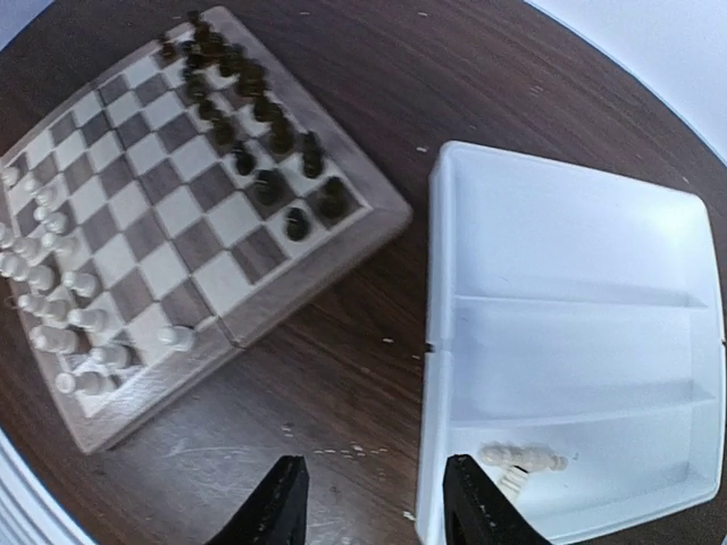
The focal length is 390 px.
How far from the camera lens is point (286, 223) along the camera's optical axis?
237 millimetres

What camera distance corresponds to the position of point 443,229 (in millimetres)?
239

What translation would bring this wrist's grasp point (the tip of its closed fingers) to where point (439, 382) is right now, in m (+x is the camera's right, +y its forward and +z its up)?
(0.039, 0.125, -0.012)

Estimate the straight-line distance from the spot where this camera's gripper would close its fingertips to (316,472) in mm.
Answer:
162

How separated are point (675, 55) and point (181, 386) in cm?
59.8

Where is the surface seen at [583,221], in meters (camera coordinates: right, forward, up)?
(0.178, 0.286, 0.039)

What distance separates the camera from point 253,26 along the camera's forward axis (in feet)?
1.06

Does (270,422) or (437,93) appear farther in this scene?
(437,93)

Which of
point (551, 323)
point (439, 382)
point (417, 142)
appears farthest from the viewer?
point (417, 142)

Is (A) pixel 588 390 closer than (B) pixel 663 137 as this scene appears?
Yes

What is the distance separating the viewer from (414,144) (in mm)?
296

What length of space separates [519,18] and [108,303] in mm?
492

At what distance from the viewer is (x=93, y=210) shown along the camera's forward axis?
0.773 ft

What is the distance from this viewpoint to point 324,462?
0.23 m

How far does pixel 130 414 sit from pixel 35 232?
0.17 metres

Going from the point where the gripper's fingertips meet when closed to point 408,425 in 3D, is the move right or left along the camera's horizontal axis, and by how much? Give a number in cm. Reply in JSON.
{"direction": "right", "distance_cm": 2.4}

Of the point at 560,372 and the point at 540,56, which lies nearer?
the point at 560,372

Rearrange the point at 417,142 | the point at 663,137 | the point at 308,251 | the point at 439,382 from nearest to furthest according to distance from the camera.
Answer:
1. the point at 439,382
2. the point at 308,251
3. the point at 417,142
4. the point at 663,137

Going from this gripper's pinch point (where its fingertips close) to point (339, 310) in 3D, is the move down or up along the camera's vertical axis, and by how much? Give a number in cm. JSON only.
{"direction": "up", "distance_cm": 2.7}

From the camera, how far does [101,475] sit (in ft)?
0.69

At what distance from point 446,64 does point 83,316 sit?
0.36 meters

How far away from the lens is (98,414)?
20.1cm

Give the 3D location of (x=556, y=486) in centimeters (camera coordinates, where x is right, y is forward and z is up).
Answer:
(13.8, 23.1, -16.1)

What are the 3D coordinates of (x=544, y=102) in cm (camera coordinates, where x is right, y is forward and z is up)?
(17.0, 32.4, 16.1)

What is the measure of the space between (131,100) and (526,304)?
14.11 inches

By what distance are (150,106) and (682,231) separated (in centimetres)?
49.4

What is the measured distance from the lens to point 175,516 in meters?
0.21
